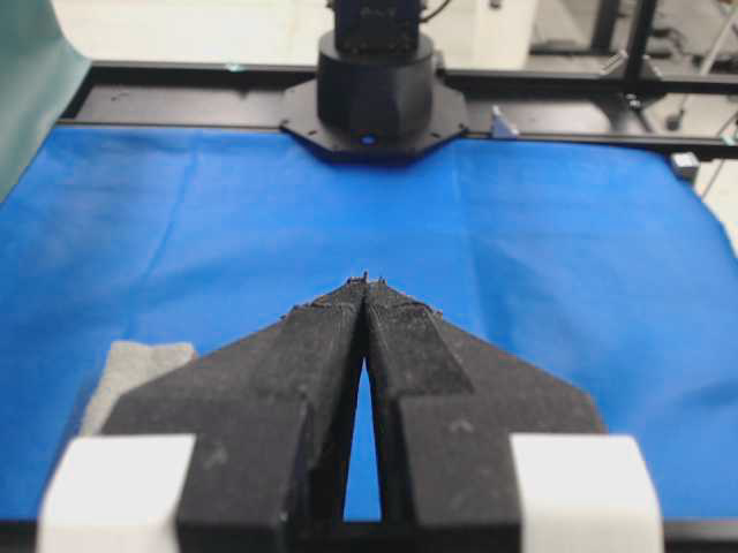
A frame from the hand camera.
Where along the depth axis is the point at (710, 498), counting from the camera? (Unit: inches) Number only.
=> 3.4
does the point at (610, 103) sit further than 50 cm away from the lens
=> yes
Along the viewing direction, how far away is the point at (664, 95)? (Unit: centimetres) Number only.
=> 86.0
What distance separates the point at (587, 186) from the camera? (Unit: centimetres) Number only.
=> 70.0
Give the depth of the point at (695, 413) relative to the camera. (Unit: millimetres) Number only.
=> 89
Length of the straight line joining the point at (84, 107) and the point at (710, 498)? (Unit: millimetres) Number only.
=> 838
